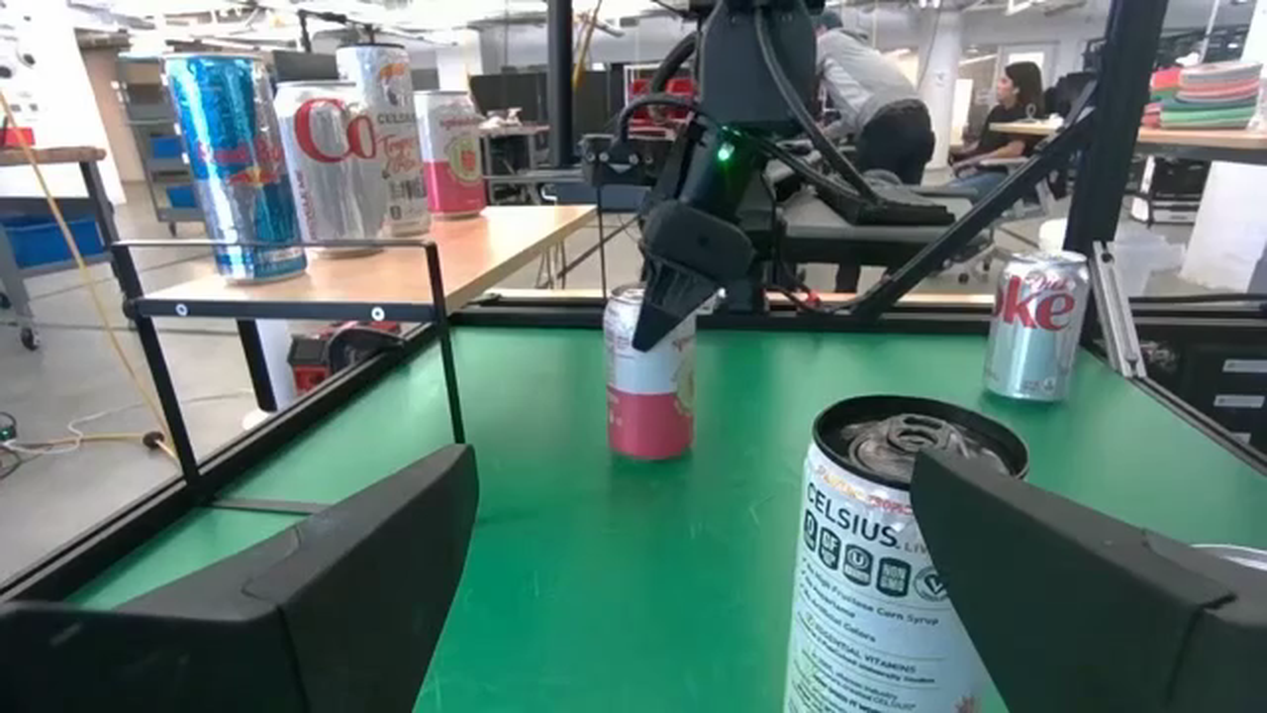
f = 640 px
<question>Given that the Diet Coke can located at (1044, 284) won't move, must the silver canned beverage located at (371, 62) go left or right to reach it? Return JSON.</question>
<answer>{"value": "right"}</answer>
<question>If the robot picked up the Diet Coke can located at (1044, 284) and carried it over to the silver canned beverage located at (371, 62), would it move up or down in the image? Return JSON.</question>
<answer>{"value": "up"}</answer>
